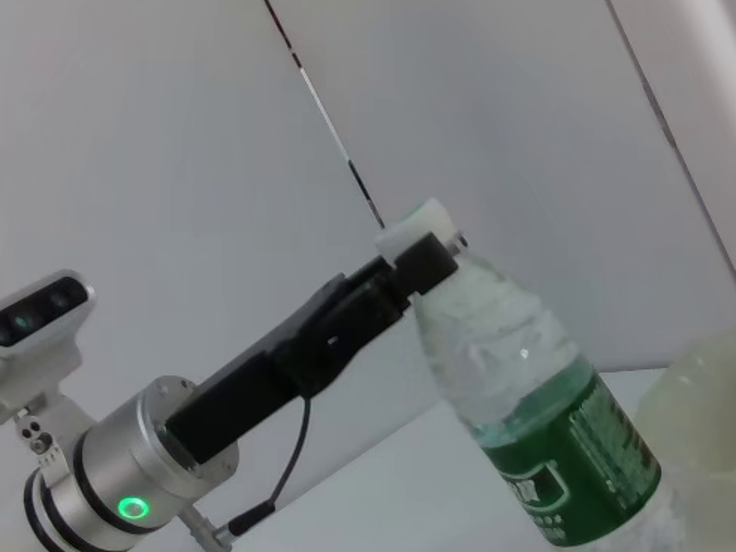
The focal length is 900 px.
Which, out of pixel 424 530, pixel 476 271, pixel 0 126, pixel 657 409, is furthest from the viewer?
pixel 0 126

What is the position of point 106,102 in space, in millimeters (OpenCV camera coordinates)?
(-248, -165, 888)

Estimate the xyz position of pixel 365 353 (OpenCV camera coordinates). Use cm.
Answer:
(-0.3, 8.6, 99.4)

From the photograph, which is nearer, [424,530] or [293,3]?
[424,530]

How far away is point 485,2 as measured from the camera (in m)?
0.719

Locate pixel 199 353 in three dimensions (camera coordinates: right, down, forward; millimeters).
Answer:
(-169, 78, 916)

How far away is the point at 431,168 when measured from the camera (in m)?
0.887

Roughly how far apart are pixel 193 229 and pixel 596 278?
40.2 cm

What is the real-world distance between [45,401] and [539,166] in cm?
46.3

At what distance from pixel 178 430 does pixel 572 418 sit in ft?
0.537

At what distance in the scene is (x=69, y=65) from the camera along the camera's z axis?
2.871 ft

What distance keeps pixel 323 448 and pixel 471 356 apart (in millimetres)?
624

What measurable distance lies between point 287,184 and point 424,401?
0.287 metres

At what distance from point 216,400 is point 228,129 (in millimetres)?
600

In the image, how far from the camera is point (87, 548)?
1.315 ft

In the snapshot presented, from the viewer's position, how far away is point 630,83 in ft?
2.080

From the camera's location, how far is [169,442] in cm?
38.2

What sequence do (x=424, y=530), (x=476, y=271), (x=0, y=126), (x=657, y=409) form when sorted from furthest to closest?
(x=0, y=126) > (x=424, y=530) > (x=657, y=409) > (x=476, y=271)

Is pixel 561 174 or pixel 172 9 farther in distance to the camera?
pixel 172 9

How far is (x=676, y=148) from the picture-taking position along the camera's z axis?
0.630m

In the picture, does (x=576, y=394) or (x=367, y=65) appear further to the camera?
(x=367, y=65)

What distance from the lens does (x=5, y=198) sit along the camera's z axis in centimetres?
84.8

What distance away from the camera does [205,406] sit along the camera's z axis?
376mm
